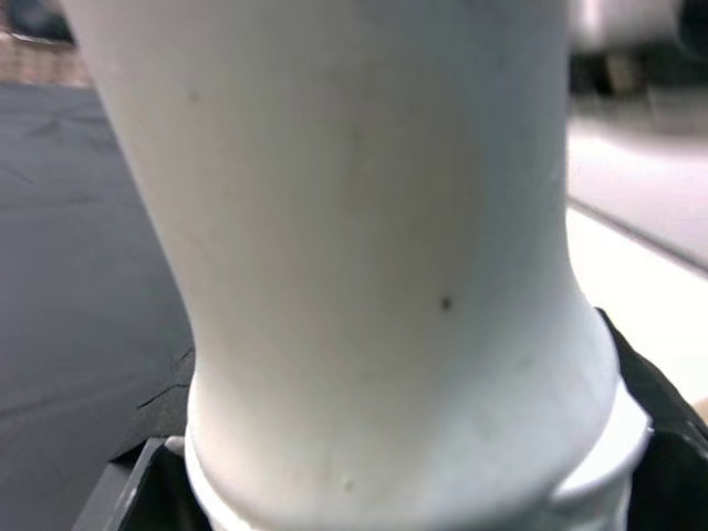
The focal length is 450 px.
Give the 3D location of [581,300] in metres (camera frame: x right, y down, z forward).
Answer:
(0.031, 0.004, 0.065)

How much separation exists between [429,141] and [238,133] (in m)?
0.019

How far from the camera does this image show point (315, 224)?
48 mm

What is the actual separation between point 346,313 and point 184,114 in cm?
2.7

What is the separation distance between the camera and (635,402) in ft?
0.209

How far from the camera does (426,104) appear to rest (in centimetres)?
4.5

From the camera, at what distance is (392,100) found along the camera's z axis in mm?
44

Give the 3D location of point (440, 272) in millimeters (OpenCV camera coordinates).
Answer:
(9, 0, 51)

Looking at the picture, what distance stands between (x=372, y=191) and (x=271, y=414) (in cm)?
3.0

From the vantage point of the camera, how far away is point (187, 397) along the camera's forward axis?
2.72 inches

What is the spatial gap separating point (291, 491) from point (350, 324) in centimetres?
2.3

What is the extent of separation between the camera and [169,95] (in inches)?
1.79

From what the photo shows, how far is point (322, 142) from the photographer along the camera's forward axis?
1.78 inches

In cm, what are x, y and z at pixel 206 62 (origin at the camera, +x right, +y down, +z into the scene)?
(-1.5, -2.0, 4.3)

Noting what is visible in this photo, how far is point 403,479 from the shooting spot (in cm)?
5.4

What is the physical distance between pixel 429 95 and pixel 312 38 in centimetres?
1.2

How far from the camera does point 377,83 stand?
0.044 metres
